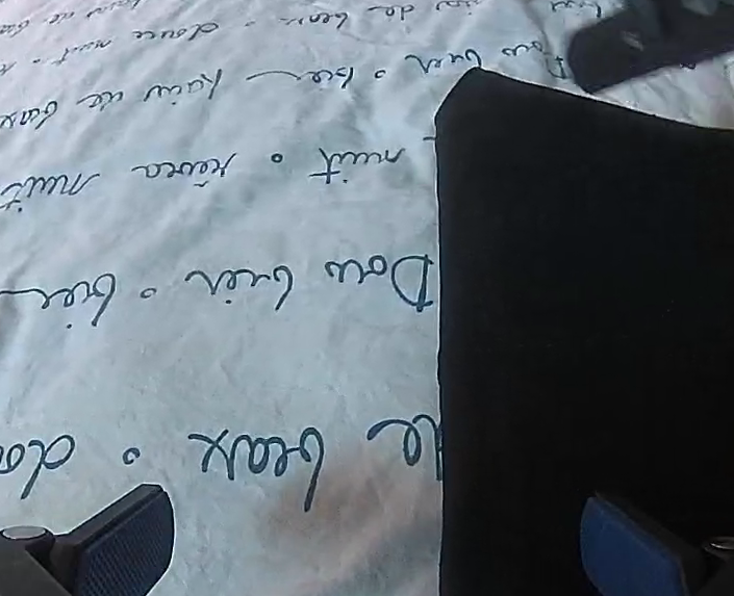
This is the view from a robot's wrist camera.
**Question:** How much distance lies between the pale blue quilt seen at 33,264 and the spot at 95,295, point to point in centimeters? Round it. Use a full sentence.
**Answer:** The pale blue quilt seen at 33,264 and the spot at 95,295 are 4 centimeters apart.

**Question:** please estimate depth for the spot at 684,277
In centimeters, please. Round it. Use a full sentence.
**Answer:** In this image, the depth of the spot at 684,277 is roughly 21 centimeters.

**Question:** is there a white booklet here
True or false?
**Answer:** False.

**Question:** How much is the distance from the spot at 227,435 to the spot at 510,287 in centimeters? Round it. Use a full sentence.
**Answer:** The vector from the spot at 227,435 to the spot at 510,287 has a length of 9 centimeters.

